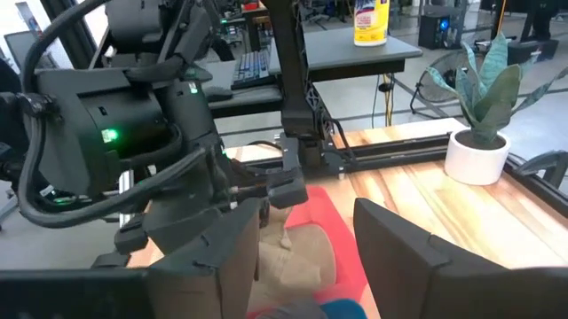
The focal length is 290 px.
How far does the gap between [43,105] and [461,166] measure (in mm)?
595

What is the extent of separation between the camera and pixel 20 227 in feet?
6.489

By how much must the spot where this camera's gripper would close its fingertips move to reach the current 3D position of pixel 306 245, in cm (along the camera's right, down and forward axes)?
(2.2, 9.0, 26.3)

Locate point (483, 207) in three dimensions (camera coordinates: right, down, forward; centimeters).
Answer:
(34.1, 7.9, 48.1)

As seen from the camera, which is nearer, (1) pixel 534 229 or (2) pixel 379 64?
(1) pixel 534 229

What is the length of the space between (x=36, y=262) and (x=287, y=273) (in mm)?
2037

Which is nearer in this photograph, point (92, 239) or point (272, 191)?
point (272, 191)

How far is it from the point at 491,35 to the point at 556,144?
2864 millimetres

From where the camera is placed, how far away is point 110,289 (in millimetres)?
34

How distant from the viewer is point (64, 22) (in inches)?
6.57

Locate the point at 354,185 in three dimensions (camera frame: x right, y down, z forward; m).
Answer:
(0.146, 0.049, 0.574)

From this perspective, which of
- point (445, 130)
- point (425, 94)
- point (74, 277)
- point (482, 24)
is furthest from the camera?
point (482, 24)

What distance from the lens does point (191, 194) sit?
198mm

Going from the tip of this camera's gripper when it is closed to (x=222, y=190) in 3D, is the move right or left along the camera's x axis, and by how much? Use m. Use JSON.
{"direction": "left", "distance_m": 0.054}

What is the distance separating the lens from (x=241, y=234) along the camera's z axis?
7.3 cm

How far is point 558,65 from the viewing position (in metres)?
3.282

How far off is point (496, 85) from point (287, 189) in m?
0.371

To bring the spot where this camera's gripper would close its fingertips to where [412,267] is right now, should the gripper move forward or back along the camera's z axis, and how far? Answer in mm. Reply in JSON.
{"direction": "back", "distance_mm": 41}

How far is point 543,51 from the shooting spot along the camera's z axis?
11.116 feet

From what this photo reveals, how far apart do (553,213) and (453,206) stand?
5.54 inches

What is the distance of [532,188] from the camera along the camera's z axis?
495 mm

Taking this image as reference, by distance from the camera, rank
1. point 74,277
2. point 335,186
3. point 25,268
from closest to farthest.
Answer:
point 74,277 → point 335,186 → point 25,268

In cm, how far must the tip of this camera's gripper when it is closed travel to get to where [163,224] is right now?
12.6

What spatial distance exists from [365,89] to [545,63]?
7.379ft

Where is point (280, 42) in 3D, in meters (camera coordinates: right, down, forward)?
(-0.001, -0.189, 0.452)

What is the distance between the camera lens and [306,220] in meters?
0.458
